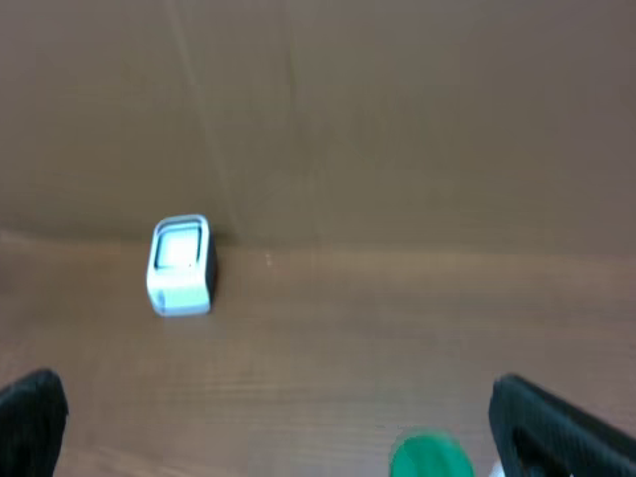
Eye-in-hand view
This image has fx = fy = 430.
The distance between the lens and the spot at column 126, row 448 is 48.0 centimeters.
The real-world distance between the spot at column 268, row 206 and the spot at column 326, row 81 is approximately 22.8 centimeters.
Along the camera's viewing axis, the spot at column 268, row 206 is 69.4 centimeters out.
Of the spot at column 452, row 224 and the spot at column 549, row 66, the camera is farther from the spot at column 452, row 224.
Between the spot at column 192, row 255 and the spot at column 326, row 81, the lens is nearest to the spot at column 326, row 81.
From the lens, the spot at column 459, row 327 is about 55.5 centimeters away.
